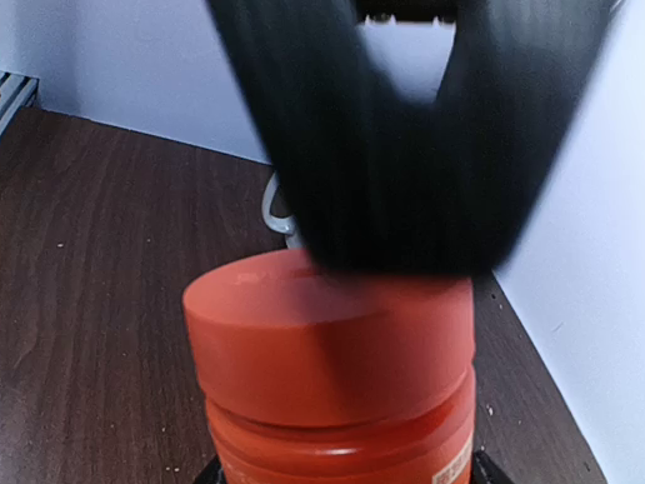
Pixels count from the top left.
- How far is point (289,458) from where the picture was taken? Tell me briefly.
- Somewhere near 6 centimetres.
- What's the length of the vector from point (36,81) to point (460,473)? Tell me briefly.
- ~60 centimetres
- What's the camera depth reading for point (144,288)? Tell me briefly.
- It's 33 centimetres away.
